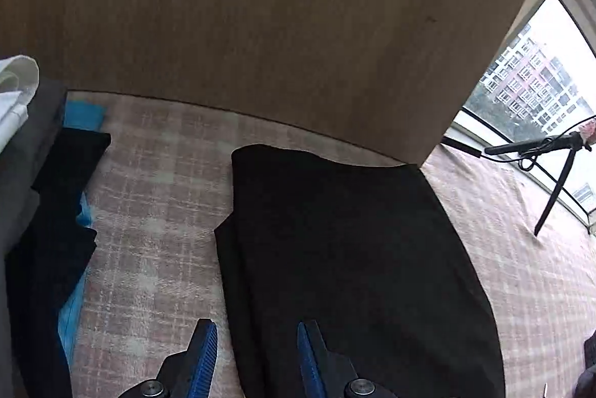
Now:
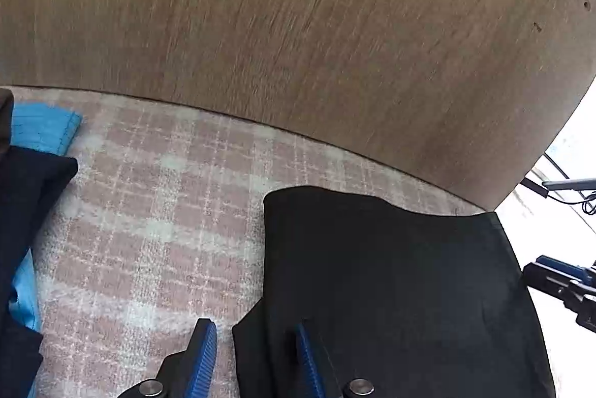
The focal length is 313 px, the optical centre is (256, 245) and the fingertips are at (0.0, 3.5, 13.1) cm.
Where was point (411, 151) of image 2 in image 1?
[341, 121]
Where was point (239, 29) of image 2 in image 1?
[215, 29]
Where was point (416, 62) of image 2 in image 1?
[341, 48]
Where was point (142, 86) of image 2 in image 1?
[145, 84]
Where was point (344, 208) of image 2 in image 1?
[286, 162]
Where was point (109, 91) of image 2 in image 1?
[121, 90]
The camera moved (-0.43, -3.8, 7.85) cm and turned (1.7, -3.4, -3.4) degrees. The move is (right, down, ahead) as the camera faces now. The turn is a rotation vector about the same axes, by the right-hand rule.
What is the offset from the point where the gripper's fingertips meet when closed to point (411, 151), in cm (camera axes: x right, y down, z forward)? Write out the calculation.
Match in image 1: (341, 121)
Lens distortion: too large to triangulate
Depth: about 19.1 cm
Right of the camera: about 10.7 cm
Down from the camera: about -6.5 cm
Offset = (right, down, depth) - fingertips = (10.7, -6.5, 19.1) - (0.0, 3.5, 13.1) = (10.7, -10.0, 6.0) cm
Between the fingers? no
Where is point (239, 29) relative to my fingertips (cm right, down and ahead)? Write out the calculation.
Match in image 1: (215, 29)
Lens distortion: too large to triangulate
Depth: about 13.8 cm
Right of the camera: about -1.0 cm
Down from the camera: about -11.5 cm
Offset = (right, down, depth) - fingertips = (-1.0, -11.5, 13.8) - (0.0, 3.5, 13.1) = (-1.0, -15.0, 0.7) cm
Between the fingers? no
